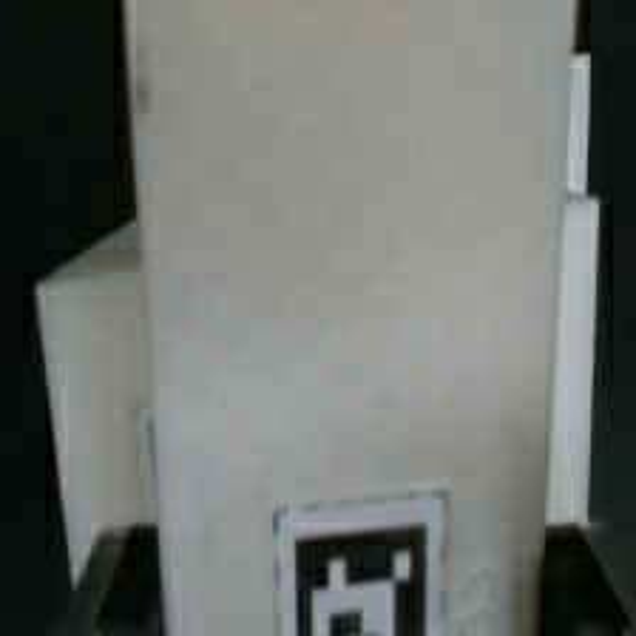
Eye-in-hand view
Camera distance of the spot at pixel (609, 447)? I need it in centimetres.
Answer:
About 25.0 centimetres.
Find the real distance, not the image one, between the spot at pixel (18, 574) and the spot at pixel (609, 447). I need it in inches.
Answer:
About 13.1 inches.
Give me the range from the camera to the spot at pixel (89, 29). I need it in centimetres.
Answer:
About 21.2 centimetres.
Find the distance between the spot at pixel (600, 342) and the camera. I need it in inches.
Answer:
About 9.5 inches.
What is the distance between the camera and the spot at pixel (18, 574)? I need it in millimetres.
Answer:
About 254 millimetres.
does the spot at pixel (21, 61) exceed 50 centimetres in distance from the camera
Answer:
No.
